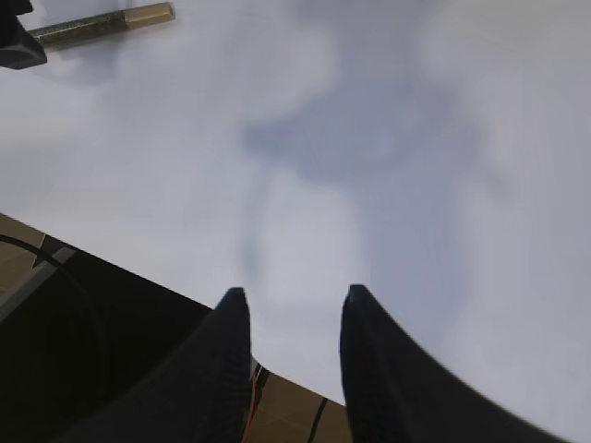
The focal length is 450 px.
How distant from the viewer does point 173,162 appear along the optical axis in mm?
340

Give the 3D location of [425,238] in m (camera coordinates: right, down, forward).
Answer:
(0.094, 0.026, 0.335)

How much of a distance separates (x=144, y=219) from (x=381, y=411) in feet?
0.967

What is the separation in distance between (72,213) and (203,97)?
13.2 cm

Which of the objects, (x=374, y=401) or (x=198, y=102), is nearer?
(x=374, y=401)

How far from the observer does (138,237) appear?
34.1cm

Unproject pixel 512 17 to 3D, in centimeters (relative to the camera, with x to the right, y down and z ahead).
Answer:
(15.5, -13.4, 33.0)

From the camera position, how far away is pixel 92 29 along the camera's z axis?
13.02 inches

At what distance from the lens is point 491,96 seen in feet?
1.087

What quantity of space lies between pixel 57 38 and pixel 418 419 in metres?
0.361

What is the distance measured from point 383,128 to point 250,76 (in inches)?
4.17

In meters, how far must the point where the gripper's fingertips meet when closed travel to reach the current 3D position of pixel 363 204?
0.222

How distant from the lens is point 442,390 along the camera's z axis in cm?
7.2

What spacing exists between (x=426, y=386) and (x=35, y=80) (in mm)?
366

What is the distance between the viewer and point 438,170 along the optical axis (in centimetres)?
33.4

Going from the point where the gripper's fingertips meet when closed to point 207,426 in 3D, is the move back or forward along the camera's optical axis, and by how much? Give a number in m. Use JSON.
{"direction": "back", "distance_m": 0.051}

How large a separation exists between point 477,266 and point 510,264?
2.3cm

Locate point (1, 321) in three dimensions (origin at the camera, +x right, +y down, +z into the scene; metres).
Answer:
(-0.400, 0.160, 0.616)

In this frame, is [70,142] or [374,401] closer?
[374,401]

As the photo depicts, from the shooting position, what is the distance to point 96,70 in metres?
0.340

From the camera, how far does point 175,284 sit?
0.341 meters

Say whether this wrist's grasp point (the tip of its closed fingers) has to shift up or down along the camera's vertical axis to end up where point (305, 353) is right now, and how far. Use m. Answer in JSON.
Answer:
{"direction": "down", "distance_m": 0.087}

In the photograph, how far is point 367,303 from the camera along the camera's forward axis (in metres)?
0.106

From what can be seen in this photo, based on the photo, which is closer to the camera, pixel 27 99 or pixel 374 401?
pixel 374 401

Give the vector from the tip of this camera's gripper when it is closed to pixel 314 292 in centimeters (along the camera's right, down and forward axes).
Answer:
(1.4, 4.1, 21.7)
